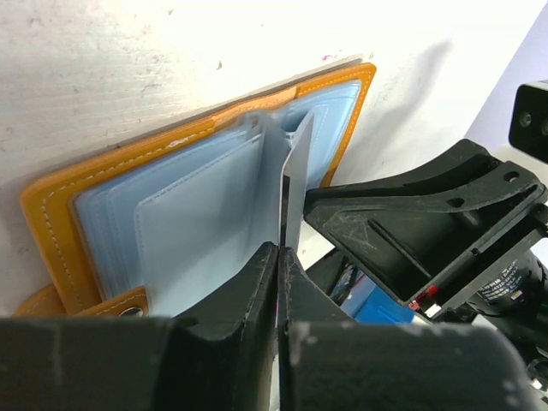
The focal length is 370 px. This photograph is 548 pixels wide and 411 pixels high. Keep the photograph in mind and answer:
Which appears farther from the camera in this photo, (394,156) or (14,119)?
(394,156)

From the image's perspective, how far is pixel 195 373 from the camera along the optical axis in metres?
0.046

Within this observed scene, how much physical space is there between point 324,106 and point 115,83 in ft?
0.336

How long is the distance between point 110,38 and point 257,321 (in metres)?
0.073

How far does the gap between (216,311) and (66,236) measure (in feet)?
0.170

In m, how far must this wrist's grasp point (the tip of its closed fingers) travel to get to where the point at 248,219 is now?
0.028

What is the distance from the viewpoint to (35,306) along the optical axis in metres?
0.113

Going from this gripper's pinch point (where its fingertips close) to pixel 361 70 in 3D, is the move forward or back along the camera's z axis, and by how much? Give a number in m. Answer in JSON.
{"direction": "forward", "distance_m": 0.035}

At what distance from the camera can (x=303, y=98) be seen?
0.158m

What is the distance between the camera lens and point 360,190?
0.215m

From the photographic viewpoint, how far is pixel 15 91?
79 millimetres

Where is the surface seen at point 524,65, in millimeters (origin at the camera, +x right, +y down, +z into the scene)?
(390, -218, 555)

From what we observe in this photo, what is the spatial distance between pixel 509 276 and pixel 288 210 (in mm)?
163

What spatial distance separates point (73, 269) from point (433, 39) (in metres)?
0.252

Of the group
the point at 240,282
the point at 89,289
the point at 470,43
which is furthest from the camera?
the point at 470,43

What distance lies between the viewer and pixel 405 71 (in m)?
0.240

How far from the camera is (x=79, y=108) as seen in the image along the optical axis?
91mm

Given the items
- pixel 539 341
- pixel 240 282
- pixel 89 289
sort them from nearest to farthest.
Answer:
1. pixel 240 282
2. pixel 89 289
3. pixel 539 341

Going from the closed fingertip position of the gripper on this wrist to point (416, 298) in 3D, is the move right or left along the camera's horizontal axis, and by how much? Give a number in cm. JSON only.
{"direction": "right", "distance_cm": 8.1}

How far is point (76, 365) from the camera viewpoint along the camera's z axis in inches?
1.22

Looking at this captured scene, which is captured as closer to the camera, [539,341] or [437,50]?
[539,341]

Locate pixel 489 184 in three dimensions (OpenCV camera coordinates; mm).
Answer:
(116, -11, 193)

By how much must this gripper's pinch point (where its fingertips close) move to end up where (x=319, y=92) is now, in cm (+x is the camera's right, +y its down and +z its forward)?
(1.9, -6.9, 1.5)

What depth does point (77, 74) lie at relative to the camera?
0.283ft

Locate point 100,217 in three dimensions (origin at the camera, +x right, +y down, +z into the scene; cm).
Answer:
(-4.9, 0.4, 10.7)

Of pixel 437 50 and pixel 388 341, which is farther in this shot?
pixel 437 50

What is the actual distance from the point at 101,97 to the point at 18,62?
2.0cm
